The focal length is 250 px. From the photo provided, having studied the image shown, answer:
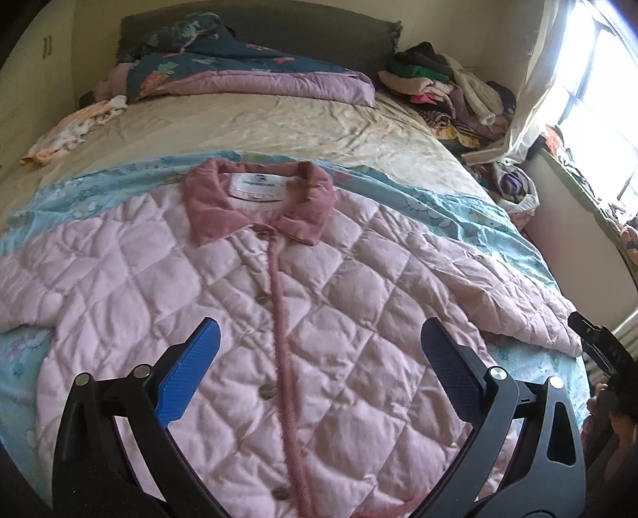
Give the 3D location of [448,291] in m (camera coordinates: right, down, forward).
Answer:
(0.170, 0.050, 0.287)

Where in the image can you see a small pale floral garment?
[71, 132]

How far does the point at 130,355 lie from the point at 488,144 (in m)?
1.994

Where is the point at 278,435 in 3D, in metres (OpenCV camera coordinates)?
(-0.033, 0.149, 0.159)

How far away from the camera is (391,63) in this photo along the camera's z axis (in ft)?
4.467

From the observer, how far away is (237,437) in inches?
5.92

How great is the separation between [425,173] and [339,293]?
516 millimetres

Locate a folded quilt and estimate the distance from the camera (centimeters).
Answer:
(247,75), 81.1 centimeters

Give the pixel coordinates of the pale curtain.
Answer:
(538, 71)

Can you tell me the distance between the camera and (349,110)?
87.2 centimetres

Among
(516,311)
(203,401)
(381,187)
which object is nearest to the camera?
(203,401)

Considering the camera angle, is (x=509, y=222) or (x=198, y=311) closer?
(x=198, y=311)

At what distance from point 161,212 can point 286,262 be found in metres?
0.198

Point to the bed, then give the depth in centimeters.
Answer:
(278, 119), 67.2 centimeters

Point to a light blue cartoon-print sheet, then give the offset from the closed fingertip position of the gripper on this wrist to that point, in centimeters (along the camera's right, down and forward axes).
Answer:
(471, 207), offset (37.5, -14.7, 38.3)

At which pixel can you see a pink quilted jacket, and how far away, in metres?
[247, 302], 0.247 metres

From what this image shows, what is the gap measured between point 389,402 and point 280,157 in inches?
17.50

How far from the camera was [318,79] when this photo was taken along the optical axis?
0.903 m

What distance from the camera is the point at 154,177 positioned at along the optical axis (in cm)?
35.8

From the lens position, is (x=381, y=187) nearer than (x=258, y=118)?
Yes

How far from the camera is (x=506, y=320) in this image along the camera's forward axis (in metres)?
0.262

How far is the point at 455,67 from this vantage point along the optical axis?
1.188 metres

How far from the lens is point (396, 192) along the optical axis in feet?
1.495
